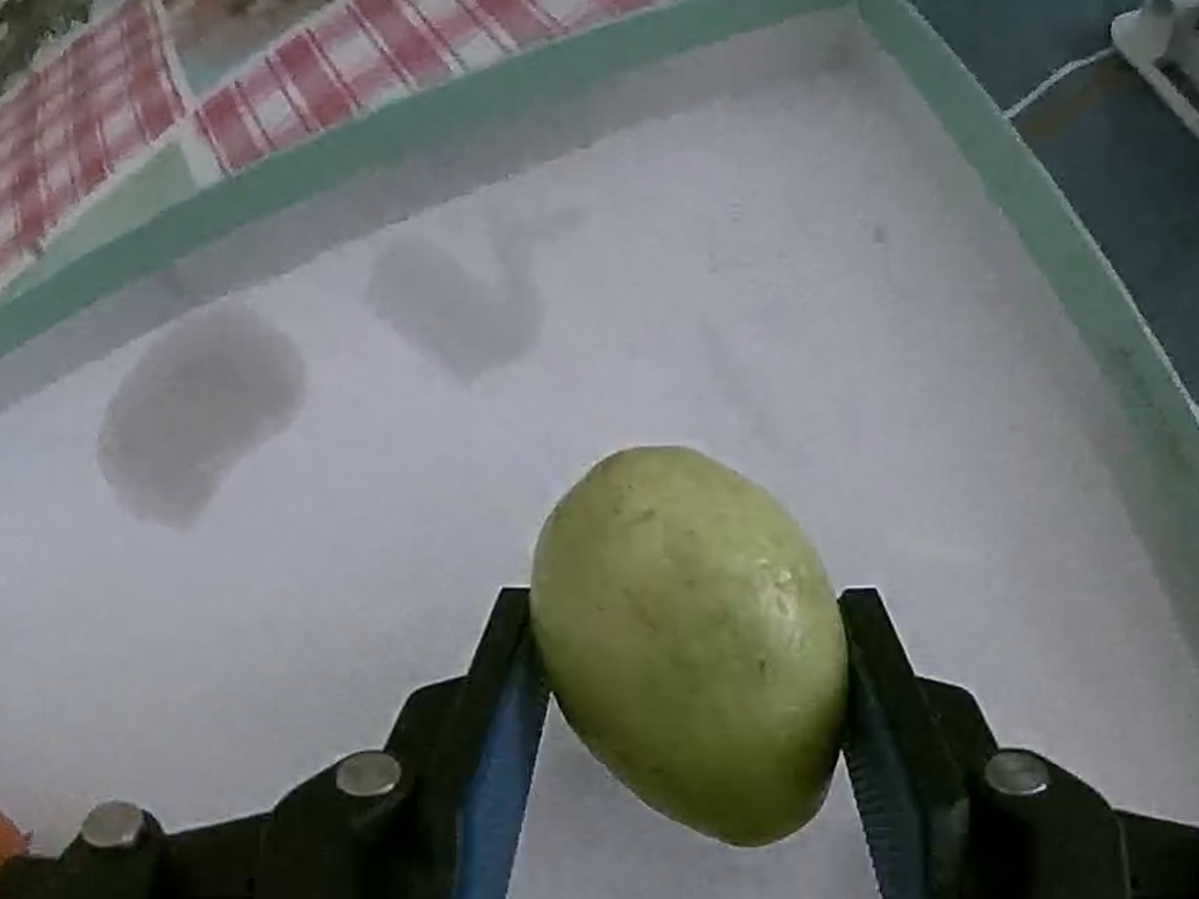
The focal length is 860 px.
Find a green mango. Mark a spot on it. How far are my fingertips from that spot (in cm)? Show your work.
Where the fingertips would meet: pixel (687, 628), depth ≈ 12.9 cm
Green mango: pixel (681, 603), depth ≈ 9.3 cm
Ahead = object depth - fingertip depth = 9.3 - 12.9 = -3.6 cm
Right of the fingertips ≈ -0.1 cm
Down from the fingertips ≈ -1.3 cm
Straight-line distance = sqrt(ahead^2 + right^2 + down^2) = sqrt((-3.6)^2 + (-0.1)^2 + (-1.3)^2) = 3.8 cm
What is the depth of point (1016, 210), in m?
0.162
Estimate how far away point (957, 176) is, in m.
0.174
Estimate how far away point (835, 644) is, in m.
0.100
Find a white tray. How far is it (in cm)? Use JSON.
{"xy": [751, 229], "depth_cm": 17.8}
